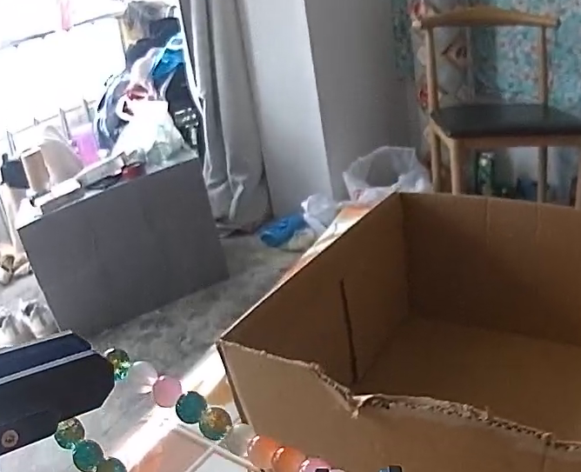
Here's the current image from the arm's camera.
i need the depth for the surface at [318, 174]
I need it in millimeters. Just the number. 1837
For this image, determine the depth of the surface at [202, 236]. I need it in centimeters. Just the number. 161.5
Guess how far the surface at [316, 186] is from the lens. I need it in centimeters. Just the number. 186.3
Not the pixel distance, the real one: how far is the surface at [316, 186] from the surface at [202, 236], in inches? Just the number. 18.3
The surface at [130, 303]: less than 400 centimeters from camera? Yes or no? yes
